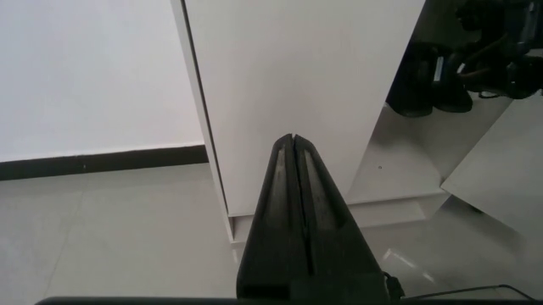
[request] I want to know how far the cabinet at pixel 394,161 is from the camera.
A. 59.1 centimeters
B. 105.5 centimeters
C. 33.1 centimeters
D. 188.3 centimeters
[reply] A
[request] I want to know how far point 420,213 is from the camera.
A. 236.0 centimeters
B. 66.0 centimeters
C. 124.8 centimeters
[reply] B
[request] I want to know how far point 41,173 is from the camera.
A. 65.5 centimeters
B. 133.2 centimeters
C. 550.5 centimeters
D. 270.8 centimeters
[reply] A
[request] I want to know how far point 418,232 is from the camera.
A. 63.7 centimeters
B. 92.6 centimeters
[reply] A
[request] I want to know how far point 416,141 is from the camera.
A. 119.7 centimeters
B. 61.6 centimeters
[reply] B
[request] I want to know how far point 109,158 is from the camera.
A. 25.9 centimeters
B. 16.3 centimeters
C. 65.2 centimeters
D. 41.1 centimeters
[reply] C
